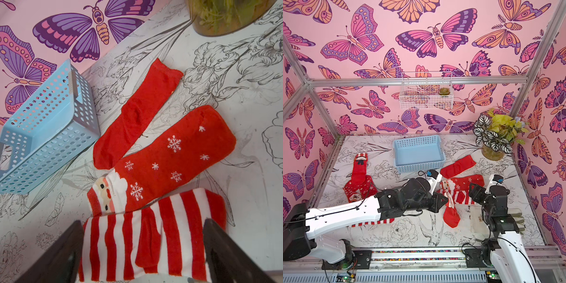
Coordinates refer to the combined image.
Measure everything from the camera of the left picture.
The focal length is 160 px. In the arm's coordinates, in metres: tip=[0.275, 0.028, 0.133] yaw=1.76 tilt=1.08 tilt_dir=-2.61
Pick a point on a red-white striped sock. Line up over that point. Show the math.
Red-white striped sock: at (167, 233)
Spot straight below the gripper: (194, 233)
Offset right in the picture ~ -0.033 m
Offset up in the picture ~ 0.000 m
Picture right, in the arm's axes = (cos(yaw), sin(yaw)) = (cos(1.76), sin(1.76)) = (-0.188, 0.982)
Picture up, in the arm's axes = (-sin(yaw), cos(yaw)) = (-0.982, -0.188)
Move = offset right * picture right + offset up * picture up = -0.033 * (-0.188, 0.982) + 0.000 * (-0.982, -0.188) = (0.006, -0.032) m
Target = tip + move = (0.275, 0.028) + (0.006, -0.032) = (0.281, -0.004) m
Distance to move = sqrt(0.006**2 + (-0.032)**2) = 0.033 m
Already lined up (within 0.02 m)? 0.033 >= 0.02, so no
